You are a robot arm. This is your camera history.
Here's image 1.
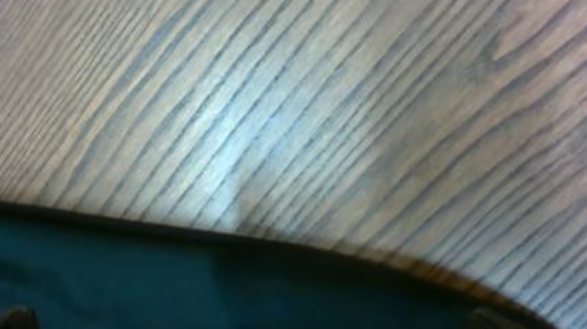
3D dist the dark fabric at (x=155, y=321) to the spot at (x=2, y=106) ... 0.14 m
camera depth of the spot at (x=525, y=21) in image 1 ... 0.19 m
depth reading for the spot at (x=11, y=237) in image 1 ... 0.22 m
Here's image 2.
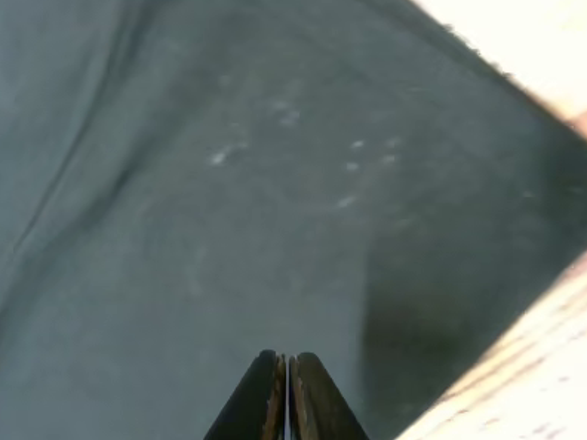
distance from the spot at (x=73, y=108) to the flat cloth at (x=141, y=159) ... 0.04 m
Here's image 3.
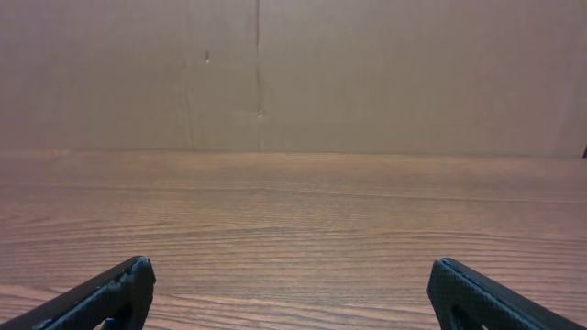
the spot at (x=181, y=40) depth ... 0.57 m
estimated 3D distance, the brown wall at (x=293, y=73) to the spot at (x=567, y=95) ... 0.53 m
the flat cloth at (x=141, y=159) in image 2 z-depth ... 0.18 m
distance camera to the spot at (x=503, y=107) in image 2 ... 0.13 m
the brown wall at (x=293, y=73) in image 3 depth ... 0.58 m
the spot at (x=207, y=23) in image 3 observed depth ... 0.56 m
